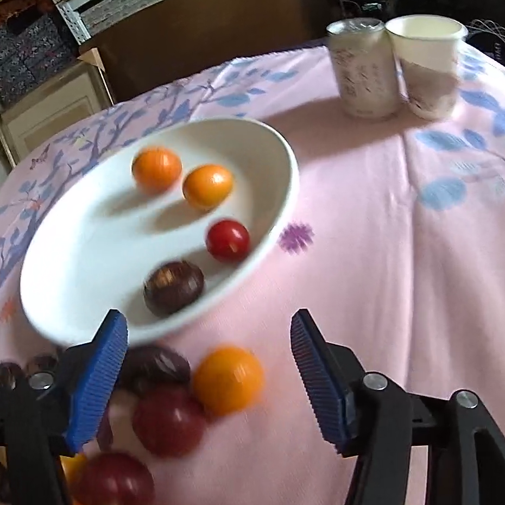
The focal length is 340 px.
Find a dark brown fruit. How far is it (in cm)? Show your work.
Pixel: (173, 288)
Opposite edges: (145, 303), (201, 270)
Size in pixels = sqrt((201 - 145)**2 + (303 - 270)**2) = 65 px
Physical size ~ 4.0 cm
Distance = focal length * physical size / size in pixels = 340 * 4.0 / 65 = 20.9 cm
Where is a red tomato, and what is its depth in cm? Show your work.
Pixel: (227, 240)
Opposite edges: (206, 241), (250, 241)
Size in pixels = 250 - 206 = 44 px
Physical size ~ 2.8 cm
Distance = focal length * physical size / size in pixels = 340 * 2.8 / 44 = 21.6 cm
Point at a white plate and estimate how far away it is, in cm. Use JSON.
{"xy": [78, 290], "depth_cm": 26.8}
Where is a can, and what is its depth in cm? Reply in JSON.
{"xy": [366, 70], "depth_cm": 24.8}
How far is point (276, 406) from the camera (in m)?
0.154
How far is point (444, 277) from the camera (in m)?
0.155
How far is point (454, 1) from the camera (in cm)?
114.6
